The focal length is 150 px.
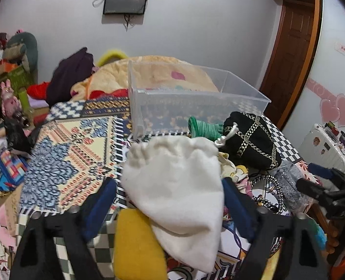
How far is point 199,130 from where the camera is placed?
0.203 m

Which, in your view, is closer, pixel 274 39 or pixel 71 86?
pixel 71 86

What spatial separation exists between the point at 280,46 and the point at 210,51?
48.99 inches

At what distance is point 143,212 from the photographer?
108 mm

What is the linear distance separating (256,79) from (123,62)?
7.042ft

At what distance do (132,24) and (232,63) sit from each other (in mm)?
1361

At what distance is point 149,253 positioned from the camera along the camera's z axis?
85 millimetres

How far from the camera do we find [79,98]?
1.655 feet

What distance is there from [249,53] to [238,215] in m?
2.303

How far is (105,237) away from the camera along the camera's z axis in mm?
113

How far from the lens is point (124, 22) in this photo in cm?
107.7

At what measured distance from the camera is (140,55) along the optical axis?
137.4 cm

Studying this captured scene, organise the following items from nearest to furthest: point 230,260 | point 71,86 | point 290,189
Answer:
point 230,260 → point 290,189 → point 71,86

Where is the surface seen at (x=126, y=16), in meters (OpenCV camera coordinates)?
(-0.437, -1.196, 1.030)

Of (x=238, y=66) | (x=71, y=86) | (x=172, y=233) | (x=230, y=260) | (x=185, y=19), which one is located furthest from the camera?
(x=238, y=66)

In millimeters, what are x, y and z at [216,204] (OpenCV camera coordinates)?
(30, 44, 93)

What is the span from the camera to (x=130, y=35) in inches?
46.75

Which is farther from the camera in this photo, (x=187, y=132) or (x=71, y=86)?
(x=71, y=86)

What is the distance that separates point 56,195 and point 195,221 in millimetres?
156

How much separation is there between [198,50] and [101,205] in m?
1.822

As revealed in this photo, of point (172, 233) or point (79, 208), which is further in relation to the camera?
point (172, 233)

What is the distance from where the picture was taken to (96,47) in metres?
1.157

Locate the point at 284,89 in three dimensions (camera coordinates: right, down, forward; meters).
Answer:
(1.593, -0.713, 1.594)
